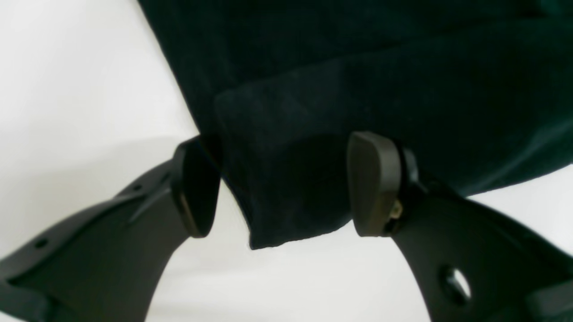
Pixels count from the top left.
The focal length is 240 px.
<question>In this picture, how far from the camera is the point at column 373, row 248? Answer in a sentence.</question>
<answer>In camera coordinates, the point at column 373, row 248 has a depth of 16.2 cm.</answer>
<question>What's the distance from my viewpoint to the point at column 380, row 294? Answer in a sentence.</question>
<answer>The picture puts the point at column 380, row 294 at a depth of 17.1 cm.</answer>
<question>What's the distance to the point at column 372, row 247 from the camera position? Answer in a sentence.</question>
<answer>From the look of it, the point at column 372, row 247 is 16.2 cm from the camera.</answer>
<question>What depth does the camera see the point at column 396, row 276 at? Answer in a sentence.</question>
<answer>The camera's distance to the point at column 396, row 276 comes out to 16.5 cm.</answer>
<question>What is the direct line distance between the point at column 396, row 276 and the point at column 373, row 248? Answer in a sentence.</question>
<answer>The distance of the point at column 396, row 276 from the point at column 373, row 248 is about 2.6 cm.</answer>
